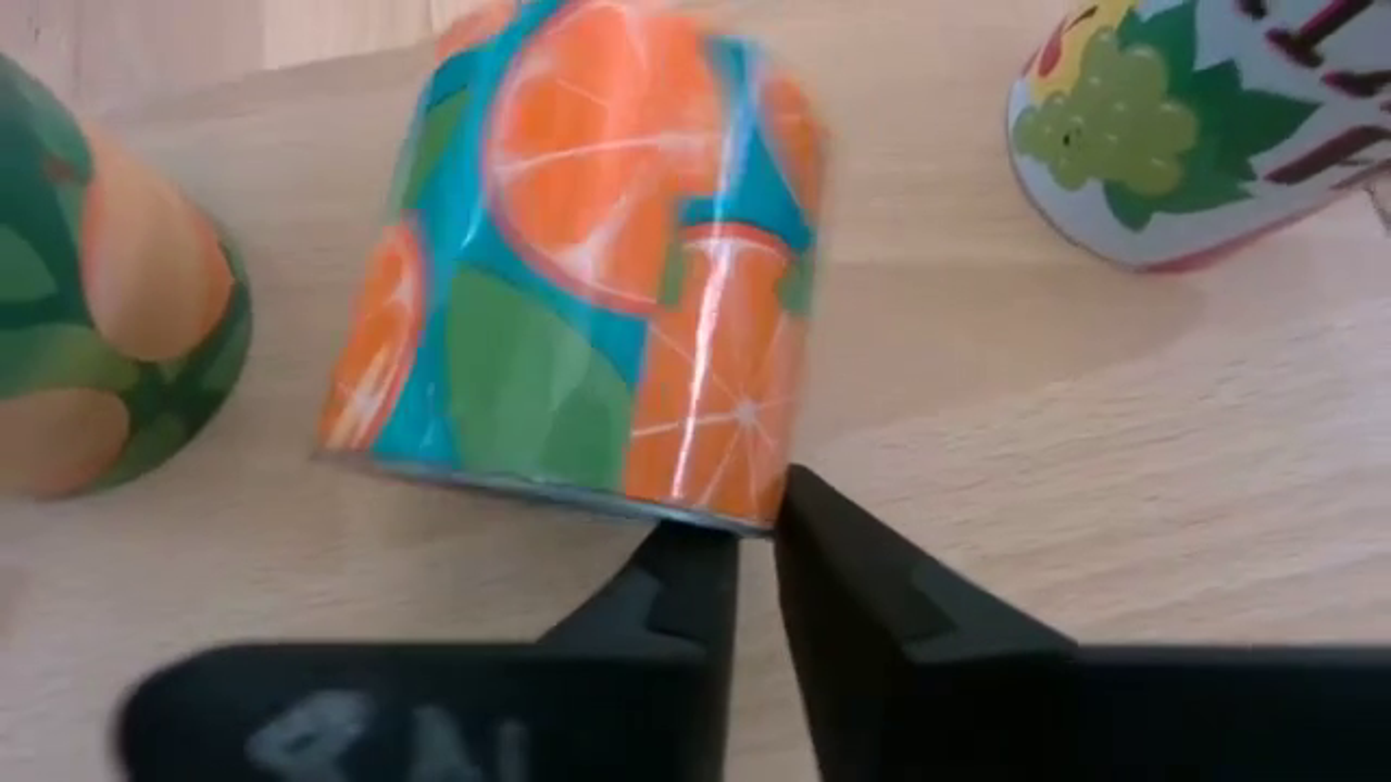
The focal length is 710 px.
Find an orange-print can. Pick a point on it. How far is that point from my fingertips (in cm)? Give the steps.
Where the fingertips would meet: pixel (766, 513), depth: about 10.9 cm
Orange-print can: pixel (568, 370), depth: about 7.3 cm
Ahead = object depth - fingertip depth = 7.3 - 10.9 = -3.6 cm
Right of the fingertips: about -2.4 cm
Down from the fingertips: about -2.1 cm
Straight-line distance = sqrt(ahead^2 + right^2 + down^2) = sqrt((-3.6)^2 + (-2.4)^2 + (-2.1)^2) = 4.8 cm
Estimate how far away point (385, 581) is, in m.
0.125
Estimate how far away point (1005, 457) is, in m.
0.139
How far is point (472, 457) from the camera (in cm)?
7.1
